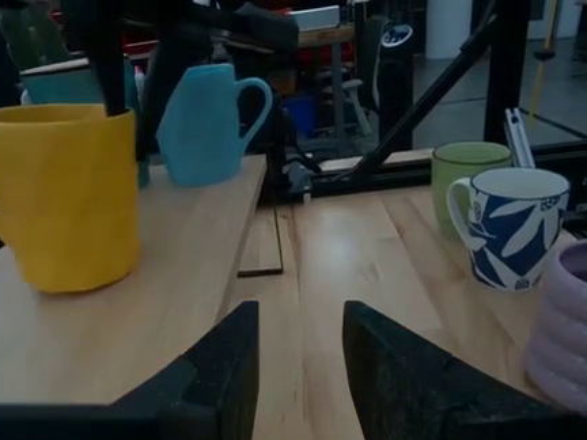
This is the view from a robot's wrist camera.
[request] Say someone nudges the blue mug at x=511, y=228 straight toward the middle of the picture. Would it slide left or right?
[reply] left
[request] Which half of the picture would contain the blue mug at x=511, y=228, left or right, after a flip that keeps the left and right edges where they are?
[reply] right
